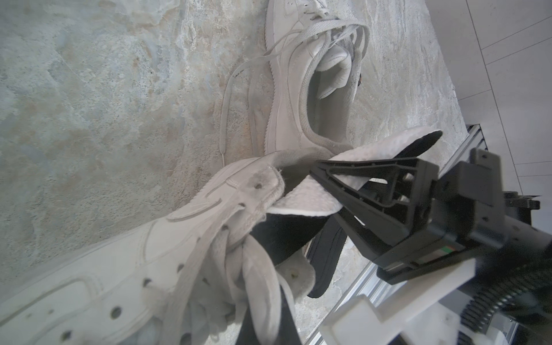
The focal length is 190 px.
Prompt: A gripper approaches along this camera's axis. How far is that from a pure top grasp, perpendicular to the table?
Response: ~28°.

